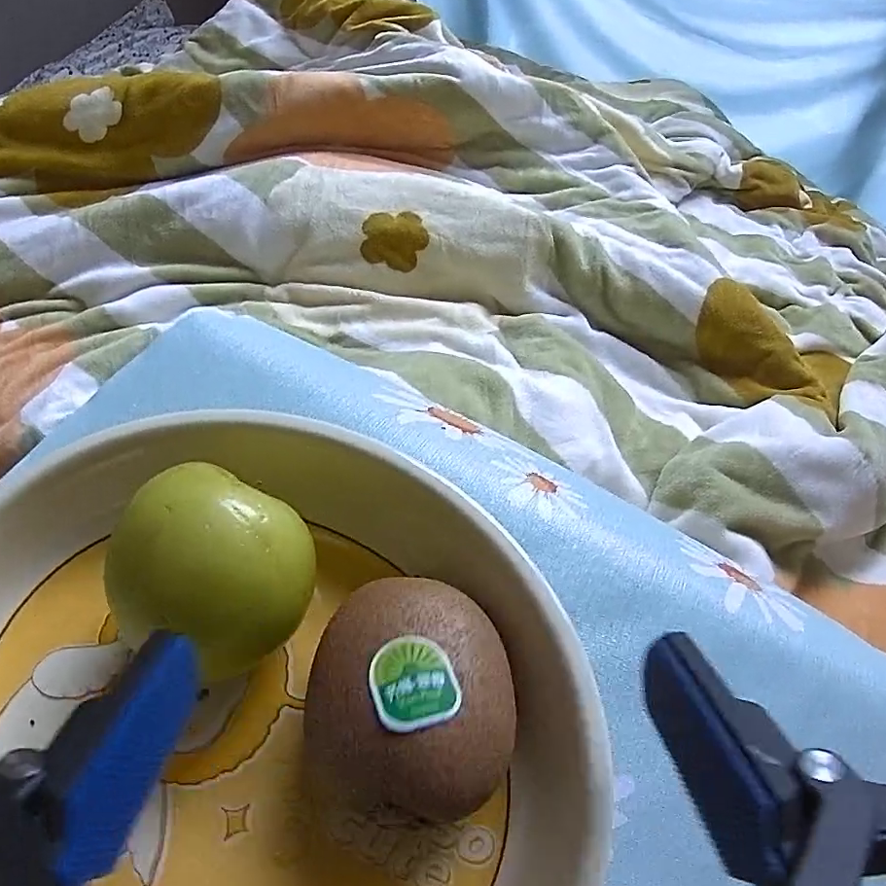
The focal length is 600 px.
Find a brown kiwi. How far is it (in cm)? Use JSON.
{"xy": [410, 724], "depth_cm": 11.8}
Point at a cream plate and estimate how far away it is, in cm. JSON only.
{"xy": [568, 650], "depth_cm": 13.6}
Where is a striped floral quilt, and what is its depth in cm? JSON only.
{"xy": [413, 224], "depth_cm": 53.3}
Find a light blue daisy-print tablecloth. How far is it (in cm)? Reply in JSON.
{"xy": [694, 582], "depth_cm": 18.8}
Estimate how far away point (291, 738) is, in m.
0.148
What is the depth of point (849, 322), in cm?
55.1
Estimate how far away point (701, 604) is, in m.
0.182
